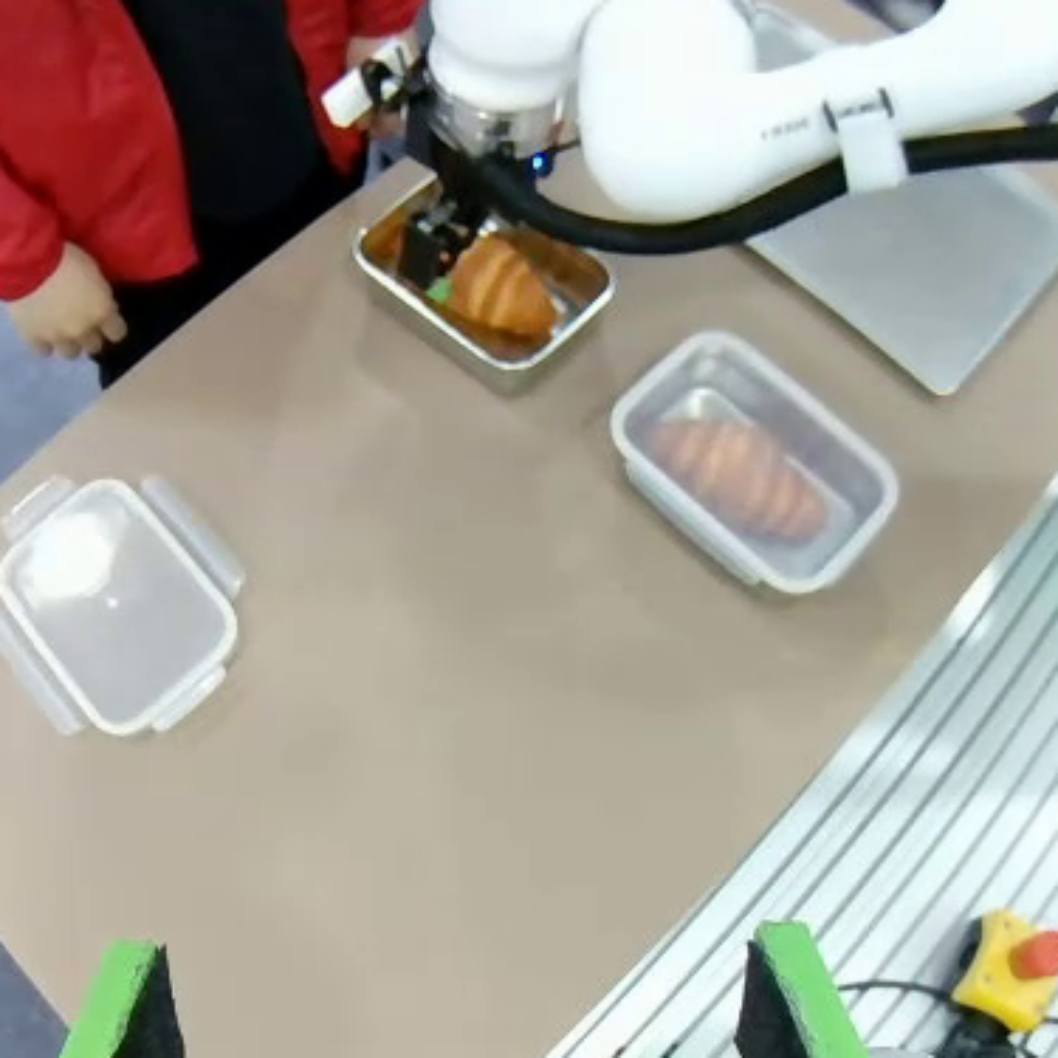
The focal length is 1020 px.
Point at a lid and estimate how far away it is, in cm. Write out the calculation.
Position in the image: (114, 605)
Edge pixels: (45, 667), (187, 551)
Span in the image = √((187 - 45)² + (667 - 551)²) = 183 px
Physical span ≈ 13.7 cm
Distance from the camera = focal length · physical span / span in the image = 1020 · 13.7 / 183 = 76.4 cm
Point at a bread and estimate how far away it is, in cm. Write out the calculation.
Position in the image: (729, 464)
Edge pixels: (682, 420), (813, 536)
Span in the image = √((813 - 682)² + (536 - 420)²) = 175 px
Physical span ≈ 13.1 cm
Distance from the camera = focal length · physical span / span in the image = 1020 · 13.1 / 175 = 76.4 cm
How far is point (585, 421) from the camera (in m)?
0.755
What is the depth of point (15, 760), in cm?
70.2
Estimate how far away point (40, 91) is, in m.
0.598
